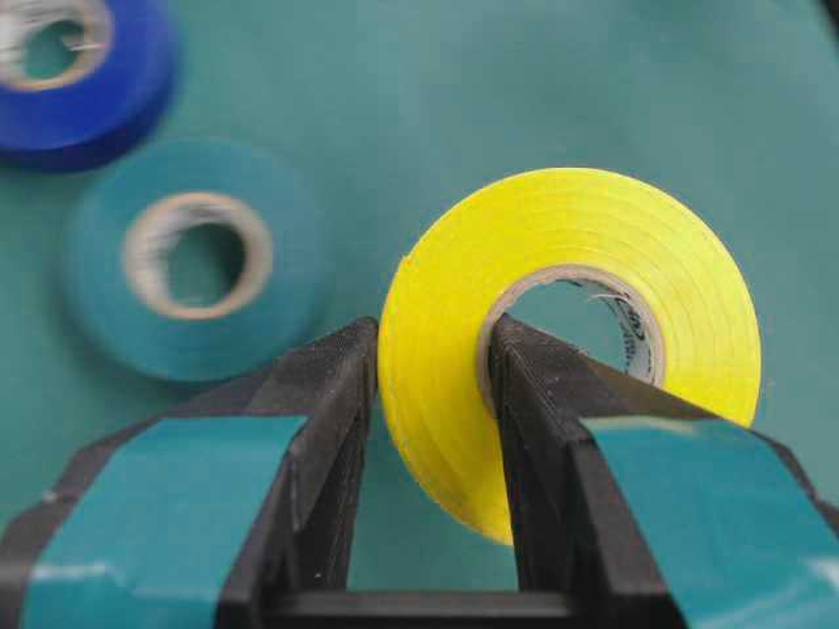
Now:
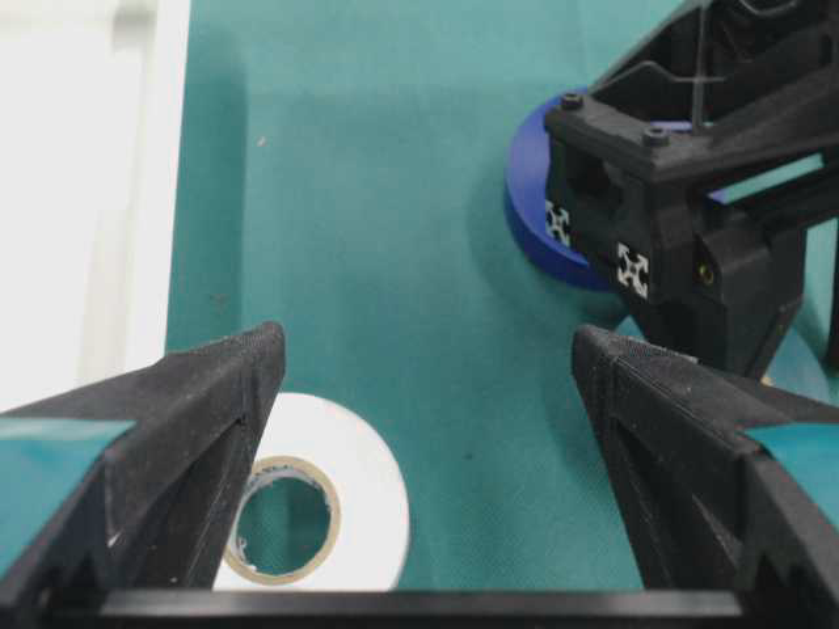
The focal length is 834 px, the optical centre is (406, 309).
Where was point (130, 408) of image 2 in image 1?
on the gripper
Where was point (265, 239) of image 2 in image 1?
out of view
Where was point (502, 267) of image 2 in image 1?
out of view
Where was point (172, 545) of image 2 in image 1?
on the gripper
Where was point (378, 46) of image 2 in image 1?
out of view
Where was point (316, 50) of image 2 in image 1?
out of view
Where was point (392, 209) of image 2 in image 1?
out of view
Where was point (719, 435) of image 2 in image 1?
on the gripper
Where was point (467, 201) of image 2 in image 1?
out of view
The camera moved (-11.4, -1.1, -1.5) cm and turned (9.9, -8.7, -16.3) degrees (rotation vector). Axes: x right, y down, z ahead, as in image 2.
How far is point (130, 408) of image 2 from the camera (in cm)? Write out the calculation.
In image 1: it moves with the camera, so can't triangulate
Depth: about 11.1 cm
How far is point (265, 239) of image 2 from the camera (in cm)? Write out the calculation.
In image 1: out of view, so can't triangulate
Depth: about 29.7 cm
